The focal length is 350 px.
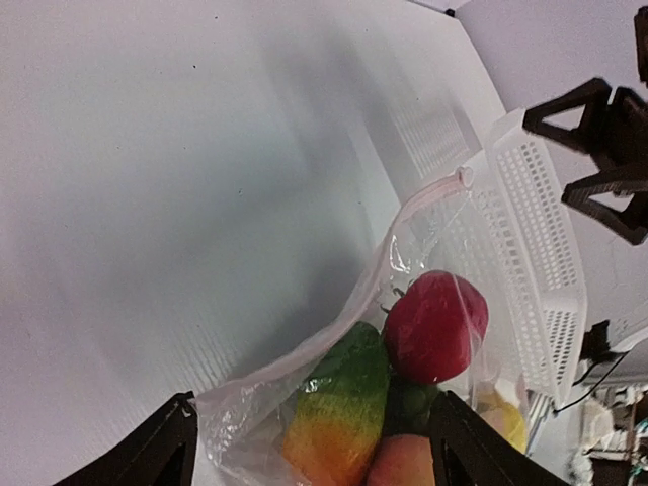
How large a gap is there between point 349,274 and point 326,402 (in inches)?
5.31

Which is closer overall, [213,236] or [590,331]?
[213,236]

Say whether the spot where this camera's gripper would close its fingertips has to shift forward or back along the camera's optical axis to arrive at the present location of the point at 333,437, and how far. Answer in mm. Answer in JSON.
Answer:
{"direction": "forward", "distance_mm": 60}

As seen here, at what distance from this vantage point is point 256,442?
0.628 ft

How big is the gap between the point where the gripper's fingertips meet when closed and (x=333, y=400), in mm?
79

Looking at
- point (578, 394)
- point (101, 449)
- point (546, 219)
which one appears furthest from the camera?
point (578, 394)

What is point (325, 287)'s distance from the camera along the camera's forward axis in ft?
0.879

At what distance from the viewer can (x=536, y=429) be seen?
0.460 m

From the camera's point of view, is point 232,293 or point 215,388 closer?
point 215,388

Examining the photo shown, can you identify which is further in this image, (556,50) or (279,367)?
(556,50)

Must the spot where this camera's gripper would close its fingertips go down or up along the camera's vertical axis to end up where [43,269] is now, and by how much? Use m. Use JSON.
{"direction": "up", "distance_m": 0.034}

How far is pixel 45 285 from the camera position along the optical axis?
0.153 meters

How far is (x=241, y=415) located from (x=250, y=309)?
7.2cm

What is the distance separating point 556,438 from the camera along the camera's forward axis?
0.552 meters

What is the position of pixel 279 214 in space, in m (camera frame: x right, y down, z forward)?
(-0.026, -0.017, 0.257)

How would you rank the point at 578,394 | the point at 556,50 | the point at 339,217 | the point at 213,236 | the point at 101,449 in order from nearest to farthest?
the point at 101,449 → the point at 213,236 → the point at 339,217 → the point at 556,50 → the point at 578,394

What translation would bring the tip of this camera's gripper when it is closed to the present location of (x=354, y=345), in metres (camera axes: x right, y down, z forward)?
(0.024, 0.010, 0.099)

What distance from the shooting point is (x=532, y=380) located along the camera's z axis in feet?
1.078

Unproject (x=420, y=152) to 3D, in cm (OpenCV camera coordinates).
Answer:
(12.7, -10.1, 38.9)

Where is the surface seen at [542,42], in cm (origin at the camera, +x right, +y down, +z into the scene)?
(49.5, -42.4, 55.1)

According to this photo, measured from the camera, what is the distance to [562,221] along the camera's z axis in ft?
1.445

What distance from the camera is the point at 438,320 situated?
20.0 centimetres

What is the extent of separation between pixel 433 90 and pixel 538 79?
0.373 m

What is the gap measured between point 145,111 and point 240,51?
108 millimetres

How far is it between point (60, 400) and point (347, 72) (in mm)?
381

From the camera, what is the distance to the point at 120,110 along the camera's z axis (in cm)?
19.7

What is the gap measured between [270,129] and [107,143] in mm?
128
